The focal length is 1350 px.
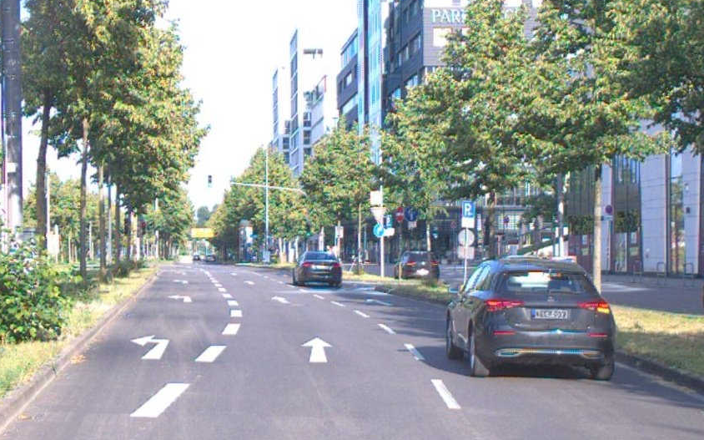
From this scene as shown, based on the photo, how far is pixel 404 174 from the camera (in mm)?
49578

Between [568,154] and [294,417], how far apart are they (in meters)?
16.7

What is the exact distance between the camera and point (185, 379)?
1597cm

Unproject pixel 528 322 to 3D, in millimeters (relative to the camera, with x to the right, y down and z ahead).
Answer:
(2096, 1168, 16323)

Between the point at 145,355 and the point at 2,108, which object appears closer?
the point at 145,355

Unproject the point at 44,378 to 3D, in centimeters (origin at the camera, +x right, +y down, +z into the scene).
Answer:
(-339, 167, 1462)

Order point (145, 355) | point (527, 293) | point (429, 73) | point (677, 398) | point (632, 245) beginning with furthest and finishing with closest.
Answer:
point (632, 245) → point (429, 73) → point (145, 355) → point (527, 293) → point (677, 398)

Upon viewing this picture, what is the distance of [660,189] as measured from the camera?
210ft

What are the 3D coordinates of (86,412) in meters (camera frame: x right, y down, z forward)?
(-2.52, 1.75, 12.62)

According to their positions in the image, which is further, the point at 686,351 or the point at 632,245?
the point at 632,245

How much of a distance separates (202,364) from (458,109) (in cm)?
2137

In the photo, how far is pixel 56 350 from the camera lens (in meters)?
17.2

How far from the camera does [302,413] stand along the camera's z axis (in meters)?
13.2

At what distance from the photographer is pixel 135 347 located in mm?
20678

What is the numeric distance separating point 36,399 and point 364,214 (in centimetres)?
6639

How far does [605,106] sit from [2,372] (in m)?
17.3

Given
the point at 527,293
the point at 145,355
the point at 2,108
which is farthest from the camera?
the point at 2,108

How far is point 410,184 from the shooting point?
168ft

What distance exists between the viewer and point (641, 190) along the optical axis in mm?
66319

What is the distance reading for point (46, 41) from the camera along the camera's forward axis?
2776 centimetres

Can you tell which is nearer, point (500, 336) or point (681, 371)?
point (500, 336)

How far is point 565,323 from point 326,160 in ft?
206

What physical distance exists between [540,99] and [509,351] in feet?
44.2
